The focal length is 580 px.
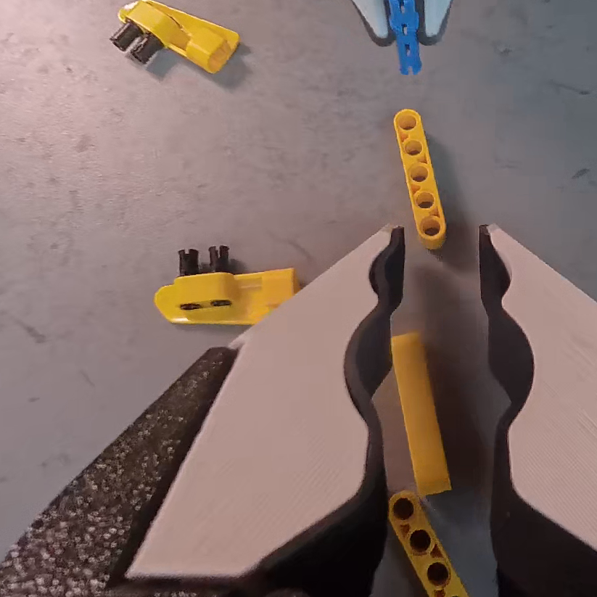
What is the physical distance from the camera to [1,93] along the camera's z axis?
204 mm

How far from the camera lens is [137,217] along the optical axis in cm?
18.2

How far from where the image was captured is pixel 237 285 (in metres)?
0.164

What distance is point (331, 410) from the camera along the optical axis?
85mm

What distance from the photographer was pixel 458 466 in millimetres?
141

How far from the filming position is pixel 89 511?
3.08 inches

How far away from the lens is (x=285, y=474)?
7.7cm

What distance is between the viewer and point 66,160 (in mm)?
193
